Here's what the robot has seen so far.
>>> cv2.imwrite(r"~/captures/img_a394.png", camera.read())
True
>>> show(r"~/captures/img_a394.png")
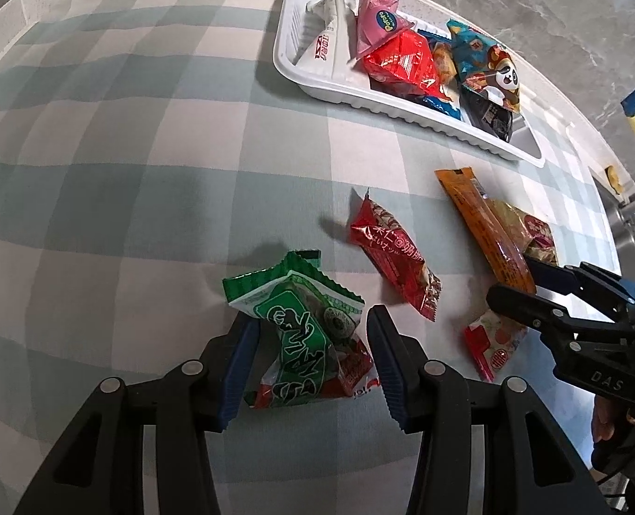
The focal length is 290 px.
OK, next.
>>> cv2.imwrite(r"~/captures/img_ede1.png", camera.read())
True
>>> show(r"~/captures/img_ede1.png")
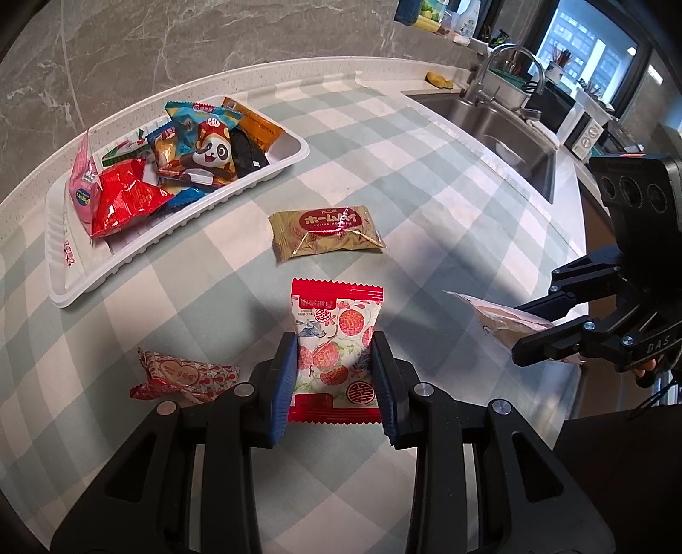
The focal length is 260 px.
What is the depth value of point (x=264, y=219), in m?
0.22
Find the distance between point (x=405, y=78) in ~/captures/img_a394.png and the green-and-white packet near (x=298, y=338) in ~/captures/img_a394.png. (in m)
0.18
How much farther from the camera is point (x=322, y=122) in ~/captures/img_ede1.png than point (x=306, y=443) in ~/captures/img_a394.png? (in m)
0.20
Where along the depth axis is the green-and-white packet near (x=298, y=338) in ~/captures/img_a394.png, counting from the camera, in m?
0.10
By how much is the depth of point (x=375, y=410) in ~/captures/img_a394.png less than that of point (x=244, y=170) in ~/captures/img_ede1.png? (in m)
0.09
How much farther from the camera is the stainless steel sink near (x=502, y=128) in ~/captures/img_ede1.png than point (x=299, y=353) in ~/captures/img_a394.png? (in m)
0.69
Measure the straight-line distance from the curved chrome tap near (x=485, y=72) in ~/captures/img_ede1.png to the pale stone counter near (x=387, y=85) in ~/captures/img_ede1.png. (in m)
0.49
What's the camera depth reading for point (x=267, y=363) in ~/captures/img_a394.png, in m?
0.12
